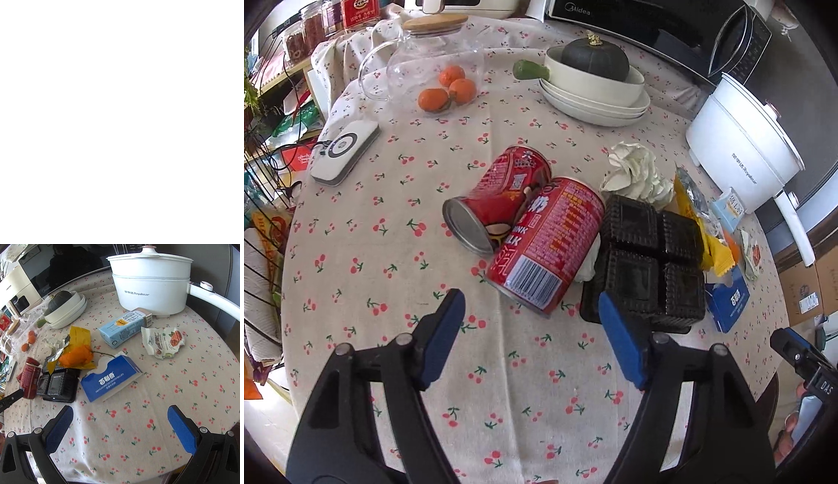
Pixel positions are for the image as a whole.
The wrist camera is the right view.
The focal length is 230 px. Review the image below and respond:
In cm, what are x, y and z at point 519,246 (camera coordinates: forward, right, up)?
(13.1, -0.7, -0.7)

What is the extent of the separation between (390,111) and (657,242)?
1.149ft

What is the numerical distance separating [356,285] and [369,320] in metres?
0.03

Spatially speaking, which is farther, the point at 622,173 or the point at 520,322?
the point at 622,173

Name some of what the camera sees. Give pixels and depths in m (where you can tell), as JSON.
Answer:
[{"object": "dark squash", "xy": [594, 60], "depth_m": 0.225}, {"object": "black plastic tray", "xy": [648, 260], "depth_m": 0.161}, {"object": "glass jar", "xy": [426, 62]}]

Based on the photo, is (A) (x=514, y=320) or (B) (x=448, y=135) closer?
(A) (x=514, y=320)

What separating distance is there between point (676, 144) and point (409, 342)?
0.45 metres

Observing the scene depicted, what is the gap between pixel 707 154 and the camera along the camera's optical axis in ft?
0.92

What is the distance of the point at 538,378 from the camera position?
0.463 feet

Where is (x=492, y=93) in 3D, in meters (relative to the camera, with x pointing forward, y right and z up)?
(0.282, -0.056, 0.204)

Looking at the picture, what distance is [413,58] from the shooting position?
10.07 inches

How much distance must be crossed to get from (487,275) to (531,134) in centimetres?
18.8

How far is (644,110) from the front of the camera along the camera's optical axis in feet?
0.86

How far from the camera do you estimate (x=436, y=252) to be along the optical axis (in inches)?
6.70

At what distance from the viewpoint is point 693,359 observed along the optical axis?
5.8 cm

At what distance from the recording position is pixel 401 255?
0.533ft

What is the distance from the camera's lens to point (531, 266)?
0.412ft

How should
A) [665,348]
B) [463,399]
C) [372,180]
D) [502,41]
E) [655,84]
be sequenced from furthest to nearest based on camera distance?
[655,84] → [502,41] → [372,180] → [463,399] → [665,348]
